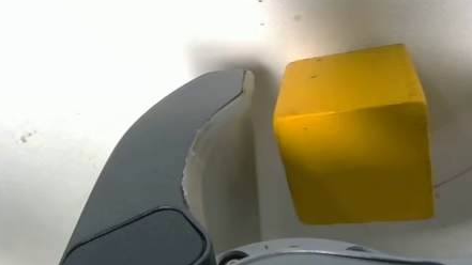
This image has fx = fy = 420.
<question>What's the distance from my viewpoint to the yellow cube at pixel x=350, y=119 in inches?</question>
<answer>~4.5 inches</answer>
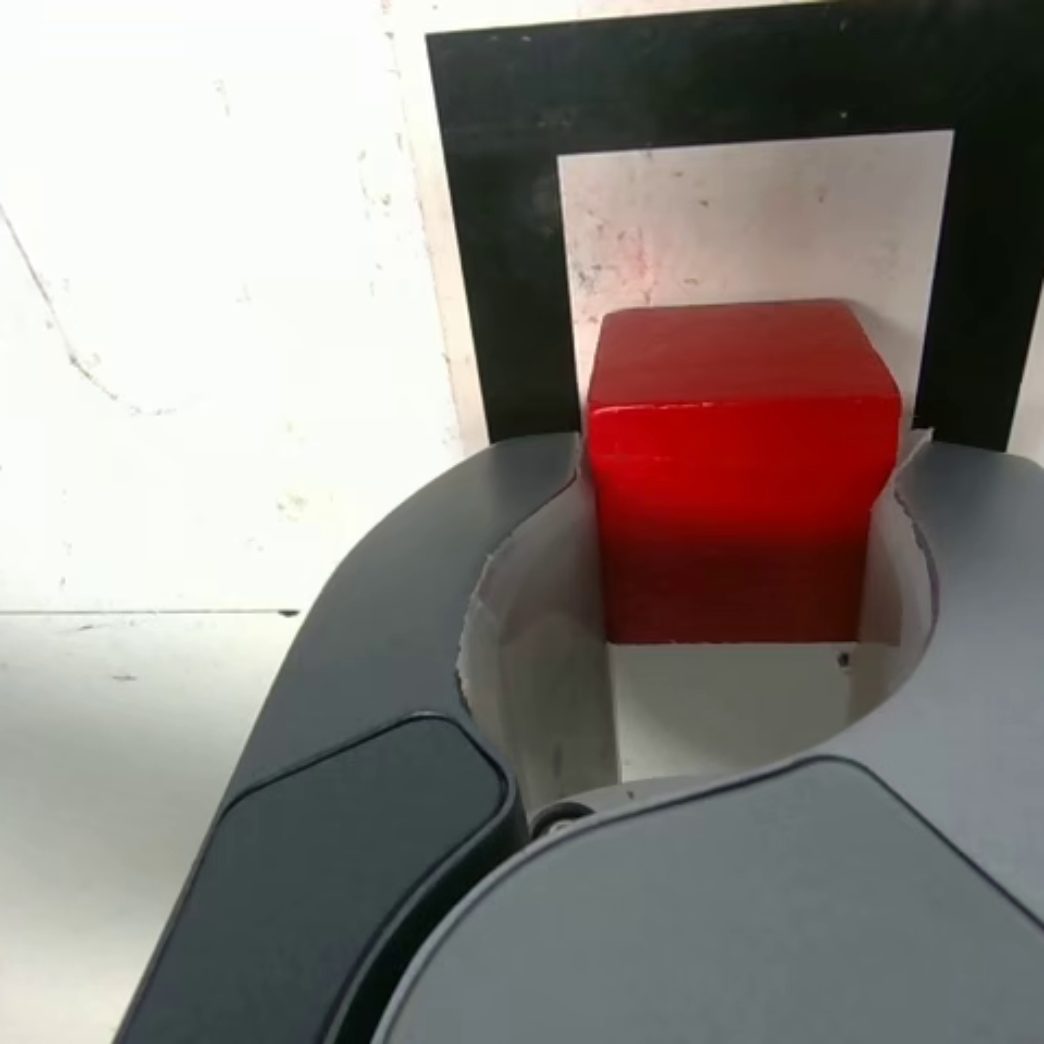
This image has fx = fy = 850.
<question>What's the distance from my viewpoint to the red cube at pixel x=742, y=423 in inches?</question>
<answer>~4.2 inches</answer>
